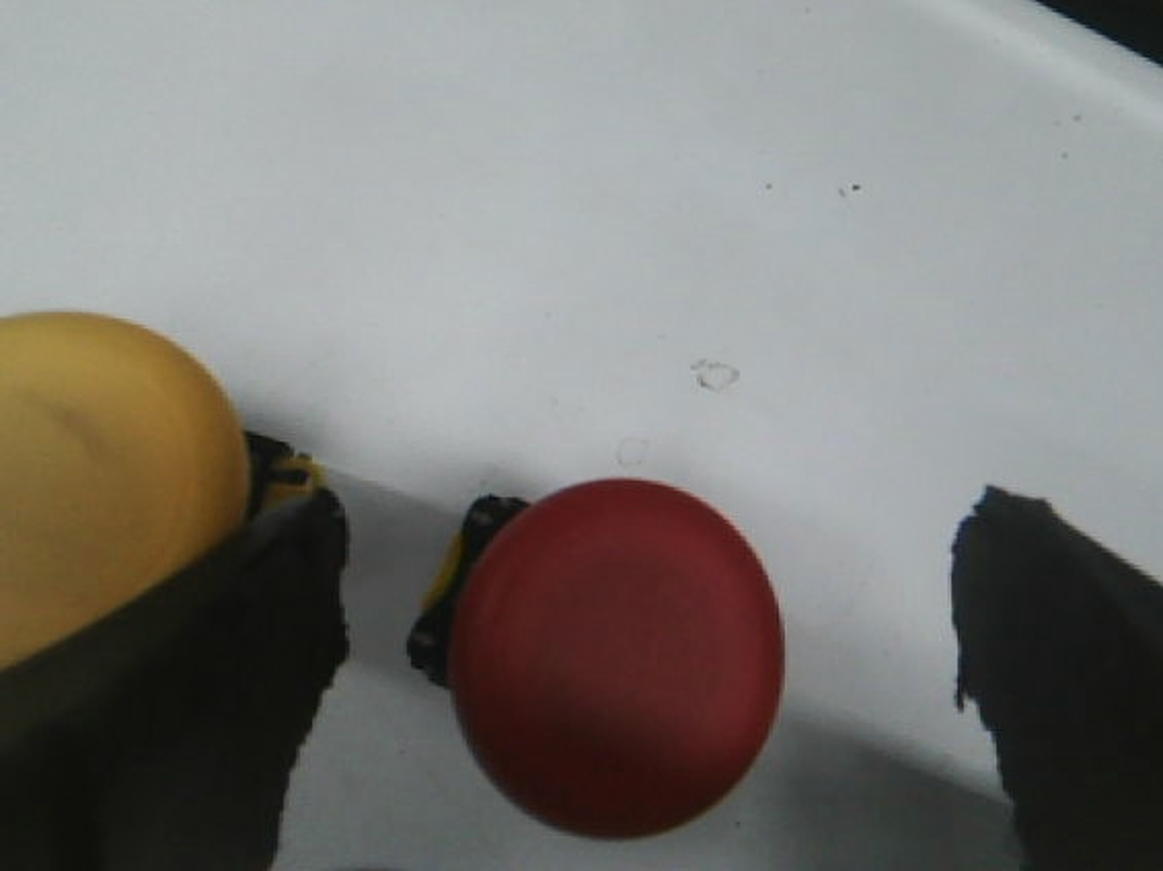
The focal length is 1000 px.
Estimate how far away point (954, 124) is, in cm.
23.0
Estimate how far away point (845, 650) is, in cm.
19.8
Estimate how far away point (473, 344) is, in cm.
19.2
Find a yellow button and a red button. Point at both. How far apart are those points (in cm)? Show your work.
Yellow button: at (120, 434), depth ~ 10.7 cm
Red button: at (619, 660), depth ~ 11.4 cm
Gap across the image ~ 5.8 cm
Depth gap = 11.4 - 10.7 = 0.7 cm
Straight-line distance = sqrt(gap across the image**2 + depth gap**2) = sqrt(5.8**2 + 0.7**2) = 5.8 cm
